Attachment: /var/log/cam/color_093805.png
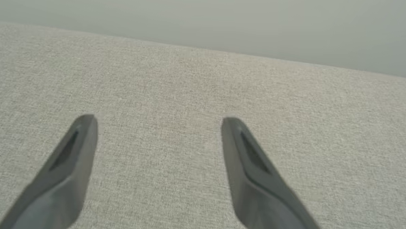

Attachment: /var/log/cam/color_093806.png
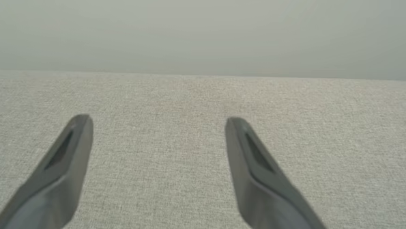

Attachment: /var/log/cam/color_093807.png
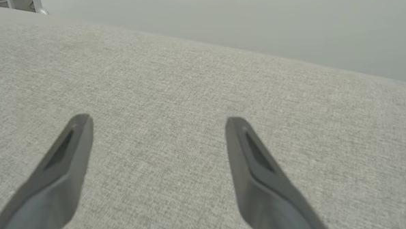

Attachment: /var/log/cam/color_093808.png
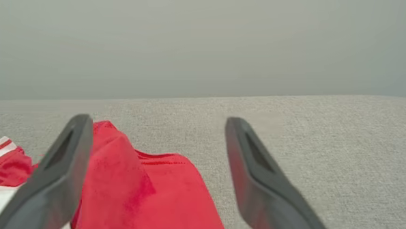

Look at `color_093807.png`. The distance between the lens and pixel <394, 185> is 19.7 centimeters.
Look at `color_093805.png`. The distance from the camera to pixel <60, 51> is 38.5 centimeters.
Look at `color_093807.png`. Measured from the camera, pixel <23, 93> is 24.0 centimeters away.
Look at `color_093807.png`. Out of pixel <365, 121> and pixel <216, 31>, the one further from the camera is pixel <216, 31>.
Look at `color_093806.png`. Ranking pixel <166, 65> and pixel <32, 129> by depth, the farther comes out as pixel <166, 65>.
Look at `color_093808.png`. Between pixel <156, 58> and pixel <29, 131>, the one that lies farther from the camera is pixel <156, 58>.
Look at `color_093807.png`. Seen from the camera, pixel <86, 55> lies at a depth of 29.8 centimeters.
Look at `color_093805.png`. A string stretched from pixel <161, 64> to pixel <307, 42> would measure 34.5 centimeters.
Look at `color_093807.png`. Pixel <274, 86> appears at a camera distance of 27.7 centimeters.
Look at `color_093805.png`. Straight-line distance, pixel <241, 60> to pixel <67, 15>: 40.6 centimeters.
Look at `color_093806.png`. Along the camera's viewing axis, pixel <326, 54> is 64.8 centimeters out.
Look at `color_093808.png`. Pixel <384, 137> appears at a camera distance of 37.5 centimeters.
